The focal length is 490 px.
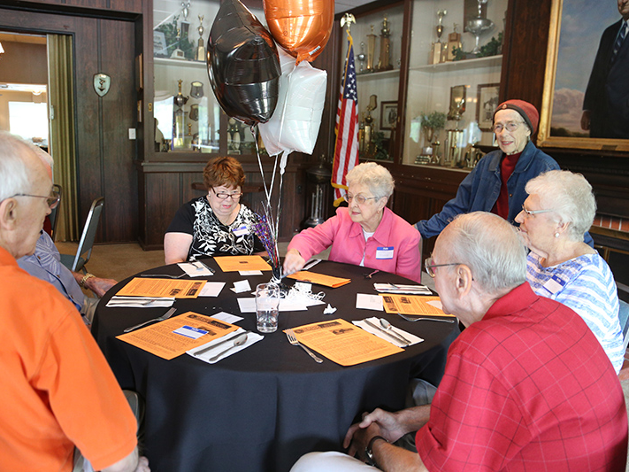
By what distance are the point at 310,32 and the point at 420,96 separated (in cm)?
342

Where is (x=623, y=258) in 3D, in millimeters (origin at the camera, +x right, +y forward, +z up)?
(2008, 3236, -144)

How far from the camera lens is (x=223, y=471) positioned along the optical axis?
54.7 inches

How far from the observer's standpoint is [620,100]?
3.19 m

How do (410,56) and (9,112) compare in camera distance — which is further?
(9,112)

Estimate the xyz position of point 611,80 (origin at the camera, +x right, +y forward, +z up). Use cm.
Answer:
(194, 324, 102)

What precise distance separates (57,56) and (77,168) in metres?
1.22

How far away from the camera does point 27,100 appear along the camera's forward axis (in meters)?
11.3

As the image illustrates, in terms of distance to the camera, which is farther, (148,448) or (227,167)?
(227,167)

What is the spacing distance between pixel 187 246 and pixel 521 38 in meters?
3.02

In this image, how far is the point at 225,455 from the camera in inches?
54.1

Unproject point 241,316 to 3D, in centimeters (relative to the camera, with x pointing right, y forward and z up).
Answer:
(-26, 171, -28)

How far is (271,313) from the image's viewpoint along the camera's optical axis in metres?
1.59

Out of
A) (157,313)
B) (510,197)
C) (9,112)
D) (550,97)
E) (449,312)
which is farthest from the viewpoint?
(9,112)

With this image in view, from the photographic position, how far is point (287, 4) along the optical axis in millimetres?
1859

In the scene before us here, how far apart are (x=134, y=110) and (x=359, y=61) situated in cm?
273

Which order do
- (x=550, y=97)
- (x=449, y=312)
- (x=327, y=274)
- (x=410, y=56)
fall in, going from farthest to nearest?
(x=410, y=56), (x=550, y=97), (x=327, y=274), (x=449, y=312)

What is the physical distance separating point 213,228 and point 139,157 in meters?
3.23

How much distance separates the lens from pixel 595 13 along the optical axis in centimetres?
330

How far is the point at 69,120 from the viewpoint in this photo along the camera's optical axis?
5.52m

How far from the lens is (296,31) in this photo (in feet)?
6.34

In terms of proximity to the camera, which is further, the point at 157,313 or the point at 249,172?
the point at 249,172

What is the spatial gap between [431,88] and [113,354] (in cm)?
441
